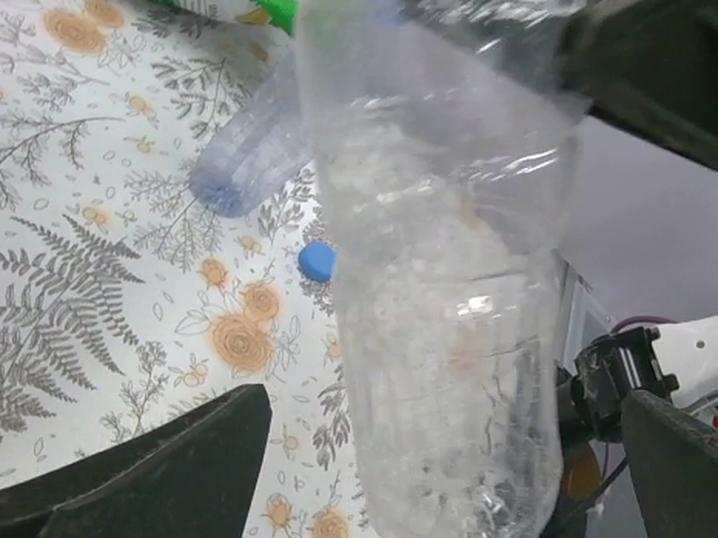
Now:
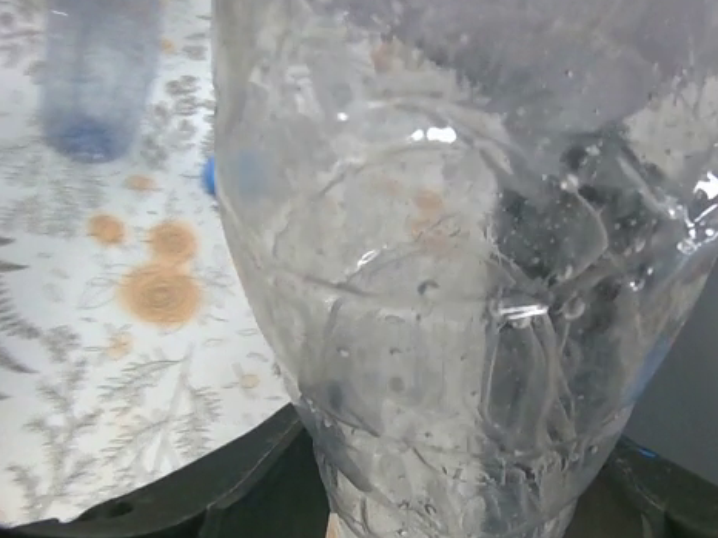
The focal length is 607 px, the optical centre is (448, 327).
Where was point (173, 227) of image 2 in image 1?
[265, 289]
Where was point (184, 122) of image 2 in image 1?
[296, 206]
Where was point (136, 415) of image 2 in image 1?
hidden
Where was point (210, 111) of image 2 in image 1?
[318, 204]
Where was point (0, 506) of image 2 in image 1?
hidden
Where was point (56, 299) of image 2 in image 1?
[158, 317]
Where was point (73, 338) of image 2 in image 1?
[162, 355]
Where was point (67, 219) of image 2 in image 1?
[186, 253]
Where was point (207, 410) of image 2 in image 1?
hidden
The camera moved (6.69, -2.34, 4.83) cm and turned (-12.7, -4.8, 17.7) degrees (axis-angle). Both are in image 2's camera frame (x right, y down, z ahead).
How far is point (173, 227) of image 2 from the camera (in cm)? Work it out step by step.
Match in image 1: (265, 289)
Lens distortion: small
Without the rotation = (265, 289) rotated by (12.7, 4.8, -17.7) degrees = (291, 206)
Disparity in x = 291 − 173 = 118 px
Pixels from centre = 291 − 448 = -157 px
Depth = (focal length × move right − pixels from centre × move ahead) ÷ disparity = (607 × 6.69 − (-157) × 4.83) ÷ 118 = (4060.83 − (-758.31)) ÷ 118 = 4819.14 ÷ 118 = 40.8 cm
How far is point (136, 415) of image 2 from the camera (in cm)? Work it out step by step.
Match in image 1: hidden, so can't triangulate
Depth ≈ 33.5 cm
